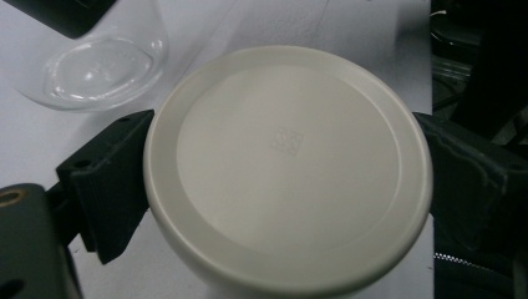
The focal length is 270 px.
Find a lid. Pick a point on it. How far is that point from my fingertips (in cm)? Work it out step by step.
Where the fingertips would meet: at (276, 137), depth: about 10.8 cm
Lid: at (287, 168), depth: about 7.3 cm
Forward = object depth - fingertip depth = 7.3 - 10.8 = -3.5 cm
Right of the fingertips: about 0.1 cm
Down from the fingertips: about 1.0 cm
Total distance = sqrt(forward^2 + right^2 + down^2) = sqrt((-3.5)^2 + 0.1^2 + 1.0^2) = 3.6 cm
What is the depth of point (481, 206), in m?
0.065
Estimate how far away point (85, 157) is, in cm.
6.5
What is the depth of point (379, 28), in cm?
27.4
